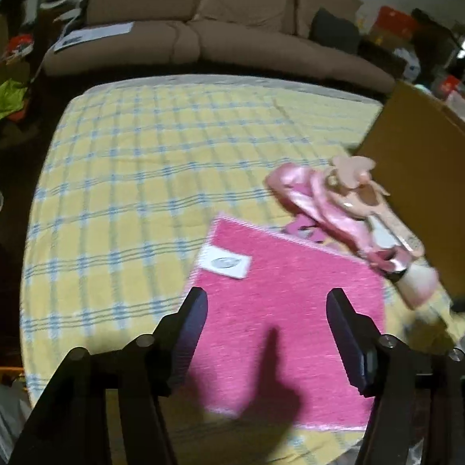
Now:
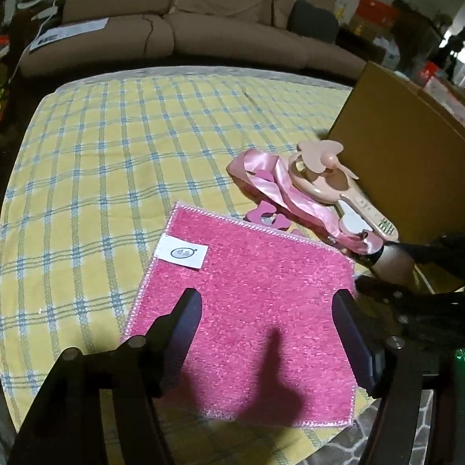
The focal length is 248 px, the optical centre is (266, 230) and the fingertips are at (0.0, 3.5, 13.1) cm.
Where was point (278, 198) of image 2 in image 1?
[314, 212]
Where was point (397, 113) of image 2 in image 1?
[426, 131]
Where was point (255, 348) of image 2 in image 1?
[288, 355]
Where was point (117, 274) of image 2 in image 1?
[157, 281]
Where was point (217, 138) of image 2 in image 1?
[253, 150]
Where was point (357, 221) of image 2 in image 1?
[387, 237]
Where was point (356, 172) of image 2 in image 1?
[387, 188]
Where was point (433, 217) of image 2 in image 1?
[456, 233]
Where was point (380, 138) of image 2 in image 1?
[409, 156]
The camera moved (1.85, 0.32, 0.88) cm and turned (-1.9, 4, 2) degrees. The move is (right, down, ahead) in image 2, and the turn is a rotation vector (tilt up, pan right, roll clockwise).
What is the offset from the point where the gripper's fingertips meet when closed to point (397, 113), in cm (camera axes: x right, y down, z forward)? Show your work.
In image 1: (426, 131)
Lens distortion: too large to triangulate
Estimated depth ≈ 23.6 cm
Right of the camera ≈ 15.3 cm
Down from the camera ≈ -13.8 cm
Offset = (right, down, depth) - fingertips = (15.3, -13.8, 23.6) - (0.0, 3.5, 13.1) = (15.3, -17.3, 10.5) cm
Between the fingers? no
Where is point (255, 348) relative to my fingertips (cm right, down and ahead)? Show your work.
In image 1: (288, 355)
Lens distortion: too large to triangulate
Estimated depth ≈ 15.7 cm
Right of the camera ≈ -0.8 cm
Down from the camera ≈ 8.1 cm
Offset = (right, down, depth) - fingertips = (-0.8, 8.1, 15.7) - (0.0, 3.5, 13.1) = (-0.8, 4.6, 2.6) cm
Between the fingers? no
